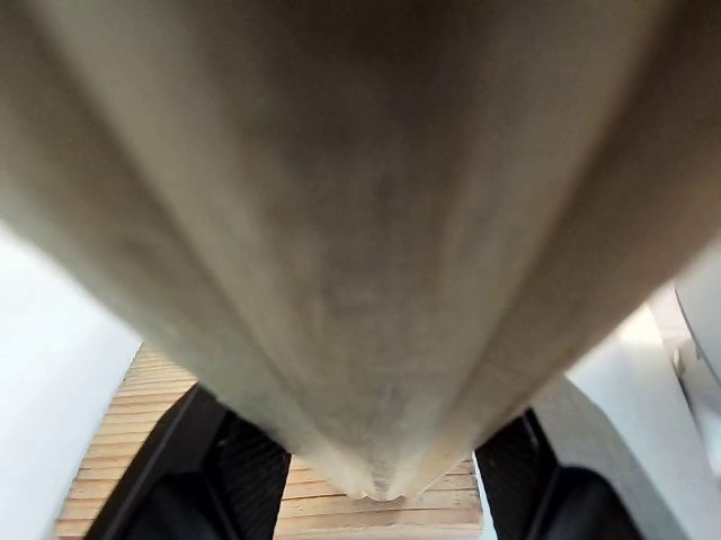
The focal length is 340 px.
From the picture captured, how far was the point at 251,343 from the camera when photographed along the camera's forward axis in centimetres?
5.3

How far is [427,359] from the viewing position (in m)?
0.053

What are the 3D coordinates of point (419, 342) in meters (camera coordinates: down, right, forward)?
(0.007, 0.007, 0.050)

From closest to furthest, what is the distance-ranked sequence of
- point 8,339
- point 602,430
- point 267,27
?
1. point 267,27
2. point 602,430
3. point 8,339

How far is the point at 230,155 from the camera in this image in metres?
0.038

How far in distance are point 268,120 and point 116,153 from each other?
1.7 centimetres

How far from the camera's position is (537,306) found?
4.7 centimetres

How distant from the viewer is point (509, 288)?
0.045m

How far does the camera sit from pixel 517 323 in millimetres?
48

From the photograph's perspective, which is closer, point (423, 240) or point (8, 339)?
point (423, 240)

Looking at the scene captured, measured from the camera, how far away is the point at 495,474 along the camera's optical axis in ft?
0.234

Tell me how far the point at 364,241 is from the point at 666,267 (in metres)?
0.038

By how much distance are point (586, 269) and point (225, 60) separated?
47mm

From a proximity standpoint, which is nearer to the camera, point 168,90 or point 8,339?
point 168,90

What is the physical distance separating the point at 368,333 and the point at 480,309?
16 millimetres

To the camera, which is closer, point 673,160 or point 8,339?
point 673,160

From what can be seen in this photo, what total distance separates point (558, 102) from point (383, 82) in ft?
0.059

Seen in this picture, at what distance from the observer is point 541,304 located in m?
0.046

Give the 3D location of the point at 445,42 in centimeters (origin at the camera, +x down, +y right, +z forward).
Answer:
(-2.4, 0.7, 3.4)

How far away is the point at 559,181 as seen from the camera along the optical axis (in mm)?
38

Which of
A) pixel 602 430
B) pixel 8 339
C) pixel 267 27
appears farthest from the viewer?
pixel 8 339

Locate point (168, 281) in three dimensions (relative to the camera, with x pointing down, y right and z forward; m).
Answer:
(-0.001, -0.027, 0.046)
